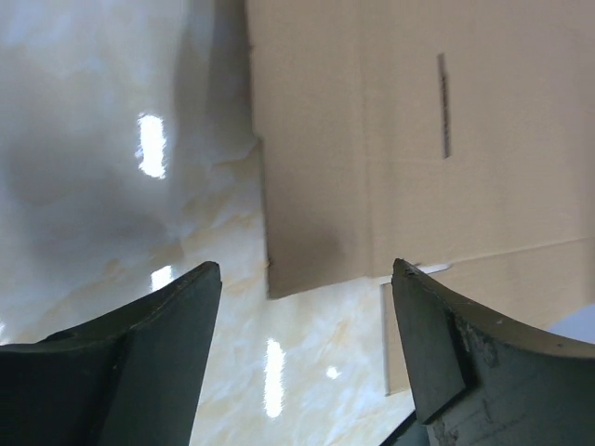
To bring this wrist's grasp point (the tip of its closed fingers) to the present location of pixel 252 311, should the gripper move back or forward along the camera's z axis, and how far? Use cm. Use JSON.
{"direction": "forward", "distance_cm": 4.5}

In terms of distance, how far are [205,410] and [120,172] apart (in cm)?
13.1

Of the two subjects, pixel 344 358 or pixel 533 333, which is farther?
pixel 344 358

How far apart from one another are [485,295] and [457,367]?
0.540 feet

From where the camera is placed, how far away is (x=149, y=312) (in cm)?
9.1

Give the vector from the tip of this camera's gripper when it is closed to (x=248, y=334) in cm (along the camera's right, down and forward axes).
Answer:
(-3.0, 4.1, 4.7)

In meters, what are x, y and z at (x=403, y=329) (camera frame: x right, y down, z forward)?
(0.035, 0.037, 0.126)

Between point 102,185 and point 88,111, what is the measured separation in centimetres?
2.5

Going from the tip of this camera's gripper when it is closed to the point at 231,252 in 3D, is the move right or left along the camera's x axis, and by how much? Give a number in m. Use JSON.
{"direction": "left", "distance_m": 0.035}

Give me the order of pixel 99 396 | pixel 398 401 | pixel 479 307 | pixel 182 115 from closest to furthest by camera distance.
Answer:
pixel 99 396 < pixel 479 307 < pixel 182 115 < pixel 398 401

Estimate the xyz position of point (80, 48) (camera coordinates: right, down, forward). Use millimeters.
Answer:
(-69, -54, 112)

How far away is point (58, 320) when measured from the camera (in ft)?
0.417

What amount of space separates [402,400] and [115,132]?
38.8 centimetres

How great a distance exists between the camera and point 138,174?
0.439 feet

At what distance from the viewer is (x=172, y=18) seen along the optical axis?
12.8 centimetres

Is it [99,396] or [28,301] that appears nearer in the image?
[99,396]

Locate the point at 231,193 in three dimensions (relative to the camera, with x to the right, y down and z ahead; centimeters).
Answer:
(-3.2, -1.4, 16.5)

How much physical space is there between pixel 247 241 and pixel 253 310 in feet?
0.134

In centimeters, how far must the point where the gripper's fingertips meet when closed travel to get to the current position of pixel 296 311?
7.9

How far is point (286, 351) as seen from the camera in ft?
0.735

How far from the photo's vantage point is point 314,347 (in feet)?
0.804

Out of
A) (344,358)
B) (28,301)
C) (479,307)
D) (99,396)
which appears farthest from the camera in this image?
(344,358)

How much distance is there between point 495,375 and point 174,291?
8.5 cm

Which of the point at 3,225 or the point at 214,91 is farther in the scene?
the point at 214,91

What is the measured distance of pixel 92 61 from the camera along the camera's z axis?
115 mm

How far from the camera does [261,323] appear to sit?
0.661 ft

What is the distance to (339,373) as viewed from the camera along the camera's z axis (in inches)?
10.95
